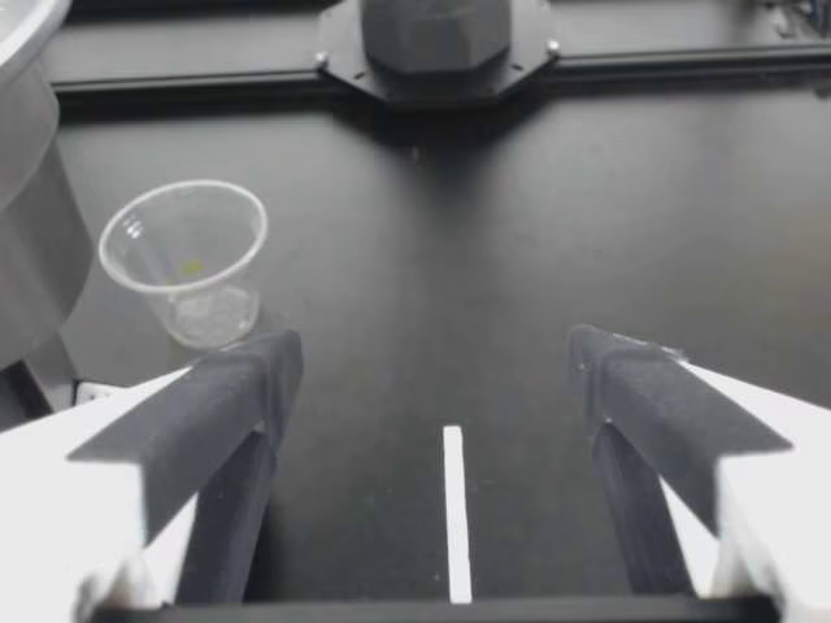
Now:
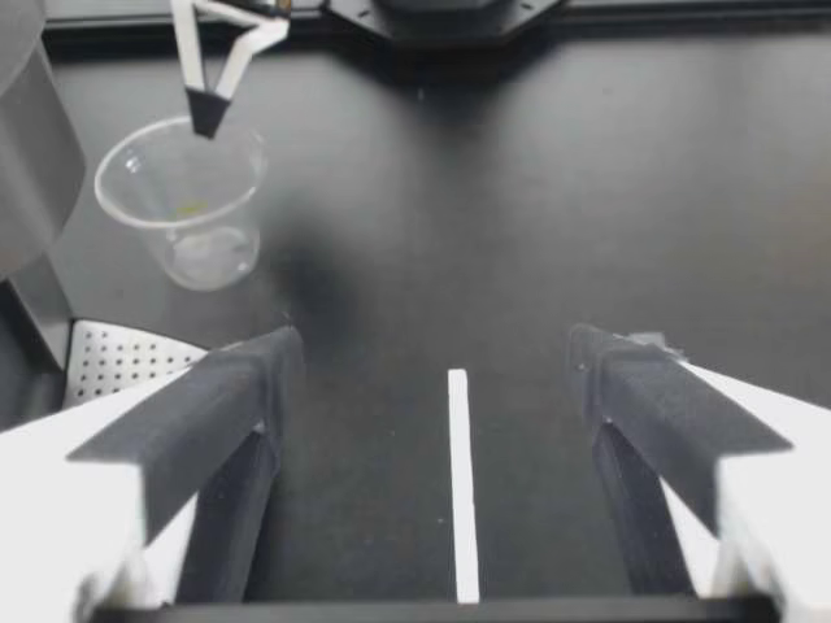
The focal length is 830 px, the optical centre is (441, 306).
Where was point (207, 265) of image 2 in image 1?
[207, 325]
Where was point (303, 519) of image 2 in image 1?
[301, 578]
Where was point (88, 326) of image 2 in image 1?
[92, 388]
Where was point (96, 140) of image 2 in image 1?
[99, 206]
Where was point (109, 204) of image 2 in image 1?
[114, 270]
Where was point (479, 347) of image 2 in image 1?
[474, 402]
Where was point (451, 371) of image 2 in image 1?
[446, 428]
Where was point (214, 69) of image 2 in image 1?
[215, 132]
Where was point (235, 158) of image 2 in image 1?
[235, 221]
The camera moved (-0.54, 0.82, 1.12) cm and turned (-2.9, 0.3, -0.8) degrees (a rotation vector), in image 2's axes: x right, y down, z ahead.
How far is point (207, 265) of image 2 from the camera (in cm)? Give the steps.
Match in image 1: (207, 325)
Lens distortion: small
Corrected for the turn = (207, 325) rotated by (2.9, -0.3, 0.8) degrees = (202, 280)
Parallax in y = 280 - 265 = 15 px
Pixels from centre = 280 - 306 = -26 px
Depth = (focal length * move down - pixels from centre * move ahead) / parallax = (830 * 0.82 - (-26) * 1.12) / 15 = (680.6 - (-29.12)) / 15 = 709.72 / 15 = 47.3 cm
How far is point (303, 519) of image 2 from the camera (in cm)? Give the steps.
Match in image 1: (301, 578)
Lens distortion: small
Corrected for the turn = (301, 578) rotated by (2.9, -0.3, 0.8) degrees = (295, 530)
Parallax in y = 530 - 519 = 11 px
Pixels from centre = 530 - 306 = 224 px
Depth = (focal length * move down - pixels from centre * move ahead) / parallax = (830 * 0.82 - 224 * 1.12) / 11 = (680.6 - 250.88) / 11 = 429.72 / 11 = 39.1 cm
